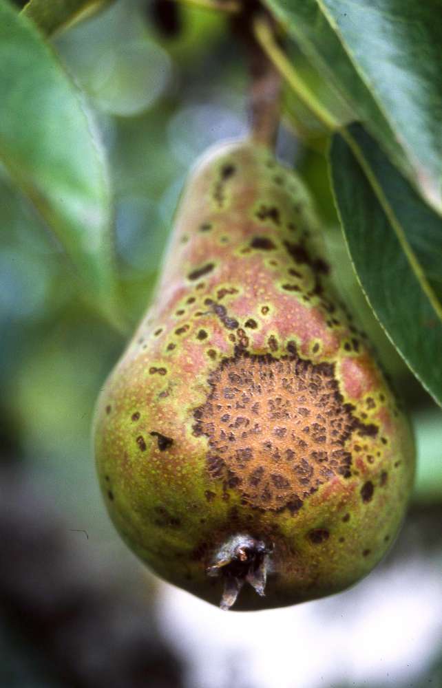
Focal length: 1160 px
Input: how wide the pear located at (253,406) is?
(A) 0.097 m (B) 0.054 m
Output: B
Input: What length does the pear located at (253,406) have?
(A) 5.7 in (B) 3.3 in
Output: B
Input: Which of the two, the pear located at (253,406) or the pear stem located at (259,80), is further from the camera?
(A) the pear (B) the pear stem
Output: B
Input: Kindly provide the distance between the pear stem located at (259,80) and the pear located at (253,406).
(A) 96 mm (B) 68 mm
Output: A
